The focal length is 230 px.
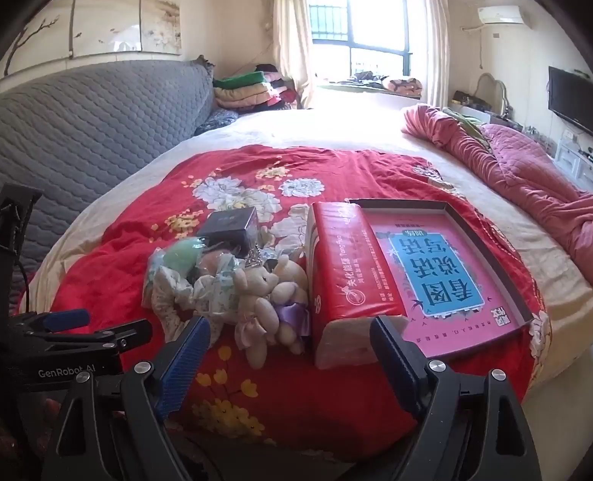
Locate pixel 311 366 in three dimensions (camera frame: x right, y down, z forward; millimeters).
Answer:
(16, 128, 215)

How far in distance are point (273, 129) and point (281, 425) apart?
1.172 m

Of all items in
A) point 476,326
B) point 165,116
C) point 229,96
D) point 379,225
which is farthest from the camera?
point 229,96

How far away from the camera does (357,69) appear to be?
2821mm

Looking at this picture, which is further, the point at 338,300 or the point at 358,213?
the point at 358,213

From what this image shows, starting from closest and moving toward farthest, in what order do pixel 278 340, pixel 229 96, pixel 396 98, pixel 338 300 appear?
1. pixel 338 300
2. pixel 278 340
3. pixel 229 96
4. pixel 396 98

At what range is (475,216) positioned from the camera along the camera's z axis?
1.319 ft

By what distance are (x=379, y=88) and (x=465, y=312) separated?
3.164 metres

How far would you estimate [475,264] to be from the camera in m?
0.311

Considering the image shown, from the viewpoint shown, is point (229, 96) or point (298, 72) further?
point (298, 72)

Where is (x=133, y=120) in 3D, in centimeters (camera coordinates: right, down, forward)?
(-71.6, -55.0, 75.7)

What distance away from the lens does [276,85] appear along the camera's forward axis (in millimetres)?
2070

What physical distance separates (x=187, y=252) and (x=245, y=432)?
0.224 metres

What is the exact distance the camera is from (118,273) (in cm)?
31.7

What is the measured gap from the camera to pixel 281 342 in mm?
198

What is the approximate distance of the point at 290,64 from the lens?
2.122 meters

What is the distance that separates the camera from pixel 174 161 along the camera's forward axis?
31.33 inches

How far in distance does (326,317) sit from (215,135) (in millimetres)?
1180

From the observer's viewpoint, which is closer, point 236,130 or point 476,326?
point 476,326

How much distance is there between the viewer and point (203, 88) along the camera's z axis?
1385 mm

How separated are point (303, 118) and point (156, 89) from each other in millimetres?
900

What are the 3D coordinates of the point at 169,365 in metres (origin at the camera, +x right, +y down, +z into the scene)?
(-0.048, 0.047, 0.070)

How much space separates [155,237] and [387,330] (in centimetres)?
46.2
